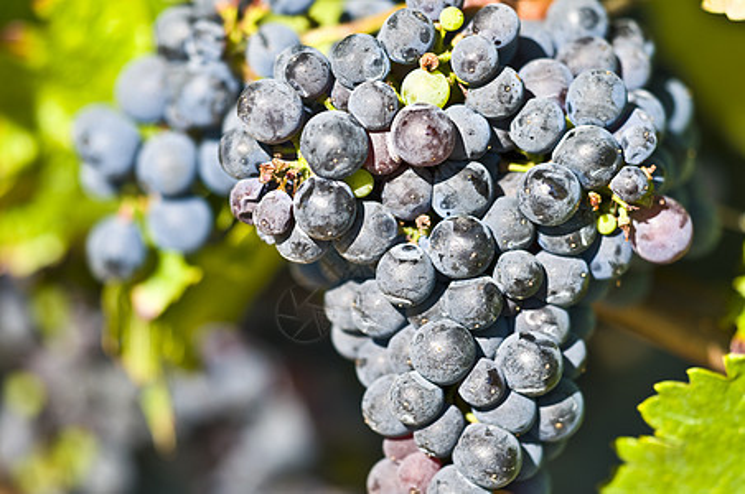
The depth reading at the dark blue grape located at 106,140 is 12 inches.
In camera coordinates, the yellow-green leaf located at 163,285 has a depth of 13 inches.
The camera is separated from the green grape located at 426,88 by 10 inches.
